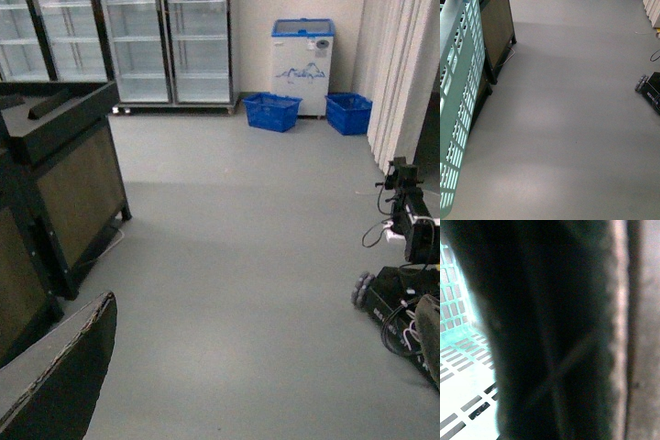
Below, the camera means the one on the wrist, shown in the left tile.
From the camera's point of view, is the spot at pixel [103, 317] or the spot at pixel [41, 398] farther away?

spot at pixel [103, 317]

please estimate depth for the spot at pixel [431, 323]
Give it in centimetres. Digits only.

9.0

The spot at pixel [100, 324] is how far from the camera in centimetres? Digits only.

8.9

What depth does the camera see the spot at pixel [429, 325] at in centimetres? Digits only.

9.1

